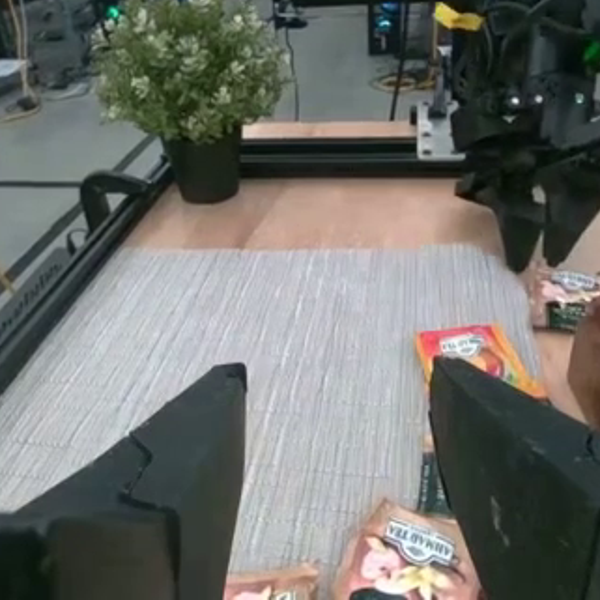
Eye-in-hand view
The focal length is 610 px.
How far are the pincers' tips from the tan tea packet at pixel <406, 561>? -> ~226 mm
